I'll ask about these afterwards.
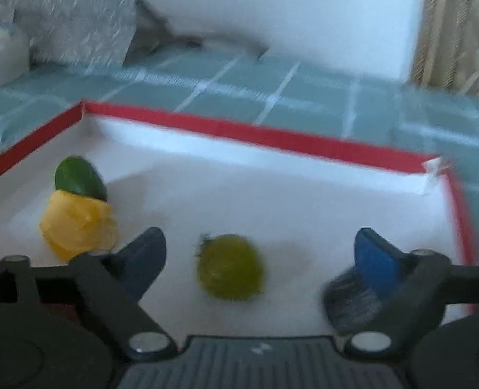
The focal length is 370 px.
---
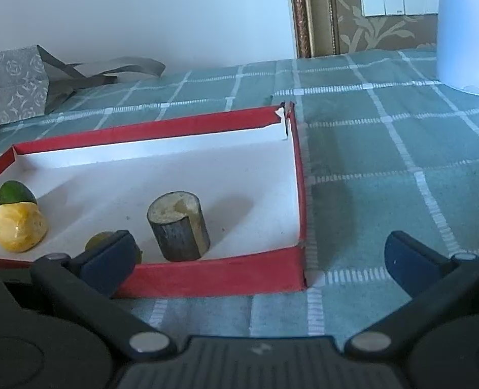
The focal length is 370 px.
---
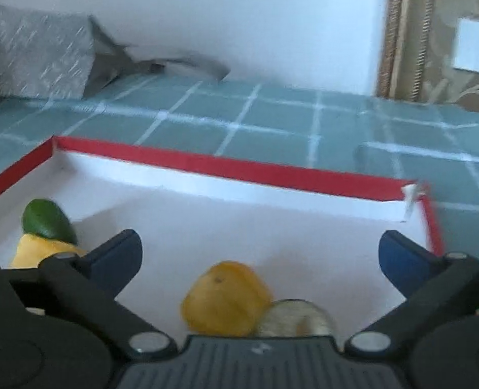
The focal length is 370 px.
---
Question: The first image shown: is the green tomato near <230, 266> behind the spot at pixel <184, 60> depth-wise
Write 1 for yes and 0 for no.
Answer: 0

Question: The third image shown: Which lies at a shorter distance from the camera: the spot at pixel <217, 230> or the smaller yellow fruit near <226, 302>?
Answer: The smaller yellow fruit near <226, 302>

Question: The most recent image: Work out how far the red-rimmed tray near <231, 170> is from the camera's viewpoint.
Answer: 29.5 centimeters

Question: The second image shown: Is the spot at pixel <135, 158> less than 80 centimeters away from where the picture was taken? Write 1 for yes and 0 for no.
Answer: 1

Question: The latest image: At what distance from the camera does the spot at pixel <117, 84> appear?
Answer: 53.7 centimeters

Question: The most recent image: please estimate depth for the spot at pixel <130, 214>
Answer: 28.3 centimeters

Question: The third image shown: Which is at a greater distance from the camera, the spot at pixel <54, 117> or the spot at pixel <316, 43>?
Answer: The spot at pixel <316, 43>

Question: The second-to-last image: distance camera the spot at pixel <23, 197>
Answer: 29.5 centimeters

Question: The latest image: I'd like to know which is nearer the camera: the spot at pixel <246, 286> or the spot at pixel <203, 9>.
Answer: The spot at pixel <246, 286>

